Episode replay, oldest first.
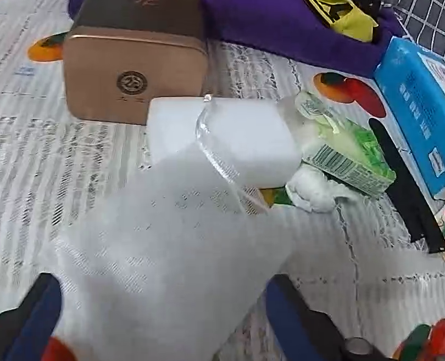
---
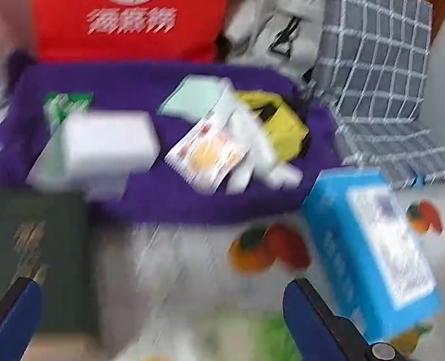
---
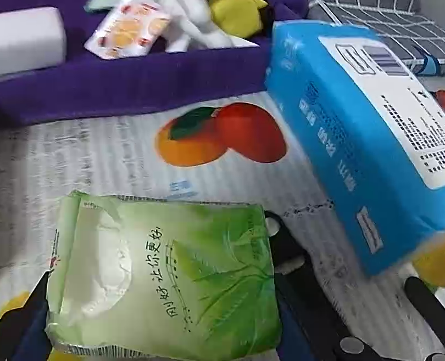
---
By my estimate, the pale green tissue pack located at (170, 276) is 0.100 m from the camera.
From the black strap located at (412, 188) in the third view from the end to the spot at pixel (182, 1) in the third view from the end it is 0.220 m.
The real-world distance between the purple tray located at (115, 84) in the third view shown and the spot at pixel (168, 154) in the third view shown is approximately 0.055 m.
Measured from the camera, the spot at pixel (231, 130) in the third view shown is 0.217 m away.
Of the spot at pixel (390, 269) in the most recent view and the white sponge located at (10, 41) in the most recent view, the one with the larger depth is the white sponge located at (10, 41) in the most recent view.
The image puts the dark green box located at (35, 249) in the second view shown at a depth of 0.184 m.
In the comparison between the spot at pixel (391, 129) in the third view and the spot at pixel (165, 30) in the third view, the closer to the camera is the spot at pixel (391, 129) in the third view.
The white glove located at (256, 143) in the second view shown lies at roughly 0.319 m from the camera.
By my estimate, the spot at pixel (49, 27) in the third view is 0.211 m from the camera.
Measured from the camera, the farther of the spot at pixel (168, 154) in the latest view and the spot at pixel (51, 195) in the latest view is the spot at pixel (168, 154) in the latest view.
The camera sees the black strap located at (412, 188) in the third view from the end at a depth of 0.244 m.
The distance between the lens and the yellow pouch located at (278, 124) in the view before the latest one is 0.386 m.
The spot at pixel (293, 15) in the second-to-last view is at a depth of 0.408 m.
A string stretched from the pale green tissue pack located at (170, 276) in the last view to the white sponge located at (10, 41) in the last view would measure 0.209 m.
